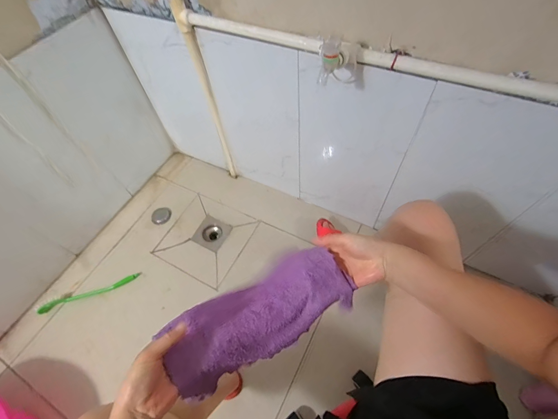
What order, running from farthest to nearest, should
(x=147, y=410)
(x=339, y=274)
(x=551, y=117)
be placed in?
(x=551, y=117) > (x=339, y=274) > (x=147, y=410)

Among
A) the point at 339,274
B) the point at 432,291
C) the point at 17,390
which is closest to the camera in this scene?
the point at 432,291

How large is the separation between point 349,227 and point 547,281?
618mm

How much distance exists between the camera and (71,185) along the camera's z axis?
3.215ft

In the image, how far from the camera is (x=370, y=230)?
3.723ft

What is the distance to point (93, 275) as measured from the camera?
1092 mm

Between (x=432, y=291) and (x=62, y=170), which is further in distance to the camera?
(x=62, y=170)

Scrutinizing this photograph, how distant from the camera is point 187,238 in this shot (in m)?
1.15

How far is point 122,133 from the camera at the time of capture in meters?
1.11

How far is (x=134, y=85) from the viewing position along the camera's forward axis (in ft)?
3.52

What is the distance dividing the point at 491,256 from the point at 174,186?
124.9 centimetres

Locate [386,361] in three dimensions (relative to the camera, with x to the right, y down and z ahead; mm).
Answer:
(216, 305, 574)

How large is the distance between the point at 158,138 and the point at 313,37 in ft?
2.97

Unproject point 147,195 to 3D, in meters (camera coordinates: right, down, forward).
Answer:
(-0.591, -0.062, 1.287)

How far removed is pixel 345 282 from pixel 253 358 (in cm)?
19.0

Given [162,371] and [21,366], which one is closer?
[162,371]

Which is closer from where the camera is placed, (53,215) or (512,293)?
(512,293)

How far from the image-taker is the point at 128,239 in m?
1.16

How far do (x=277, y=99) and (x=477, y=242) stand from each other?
0.77 metres

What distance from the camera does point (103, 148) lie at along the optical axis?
41.79 inches

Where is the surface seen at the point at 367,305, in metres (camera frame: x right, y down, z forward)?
(0.294, 0.317, 0.951)

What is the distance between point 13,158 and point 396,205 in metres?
1.15

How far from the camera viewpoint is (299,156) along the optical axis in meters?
0.99
